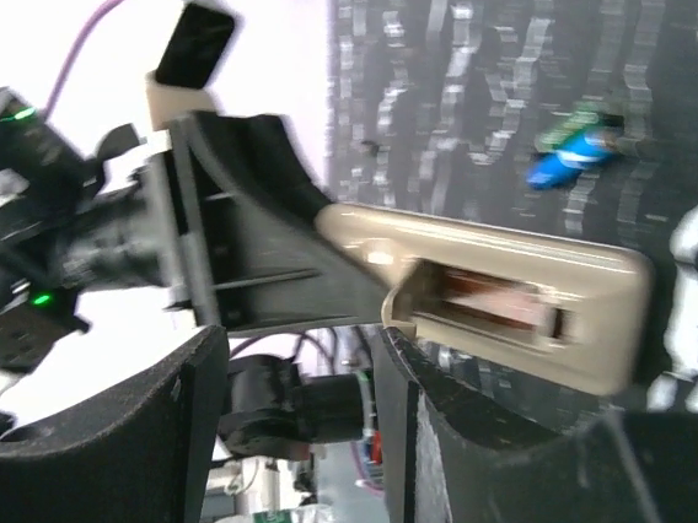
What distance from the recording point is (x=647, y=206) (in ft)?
0.565

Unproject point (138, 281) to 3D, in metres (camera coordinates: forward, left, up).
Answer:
(0.276, 0.112, -0.011)

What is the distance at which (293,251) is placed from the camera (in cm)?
22.8

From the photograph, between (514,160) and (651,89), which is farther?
(514,160)

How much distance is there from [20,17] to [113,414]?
0.677 metres

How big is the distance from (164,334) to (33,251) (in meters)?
0.492

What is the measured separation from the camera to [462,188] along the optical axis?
30.5cm

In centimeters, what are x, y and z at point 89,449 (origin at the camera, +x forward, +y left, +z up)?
(6.2, 3.1, -2.3)

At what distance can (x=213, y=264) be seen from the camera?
233 mm

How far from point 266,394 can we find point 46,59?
47.8 cm

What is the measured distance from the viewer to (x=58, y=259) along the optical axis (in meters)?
0.288

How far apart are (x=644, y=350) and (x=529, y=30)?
142 millimetres

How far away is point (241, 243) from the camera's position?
0.236 meters

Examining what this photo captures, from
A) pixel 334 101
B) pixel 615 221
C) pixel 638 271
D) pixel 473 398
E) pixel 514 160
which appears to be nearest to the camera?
pixel 473 398

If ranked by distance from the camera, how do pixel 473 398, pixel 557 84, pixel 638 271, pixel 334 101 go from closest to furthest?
pixel 473 398
pixel 638 271
pixel 557 84
pixel 334 101

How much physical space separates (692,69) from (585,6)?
0.058 m

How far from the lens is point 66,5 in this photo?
593mm

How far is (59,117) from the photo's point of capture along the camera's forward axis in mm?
630

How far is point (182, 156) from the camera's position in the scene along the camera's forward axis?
23.0cm

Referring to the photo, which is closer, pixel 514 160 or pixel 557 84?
pixel 557 84

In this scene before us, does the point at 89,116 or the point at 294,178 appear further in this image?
the point at 89,116

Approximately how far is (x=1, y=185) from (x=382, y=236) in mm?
179

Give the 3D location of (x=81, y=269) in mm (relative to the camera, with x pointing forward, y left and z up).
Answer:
(283, 146, -4)
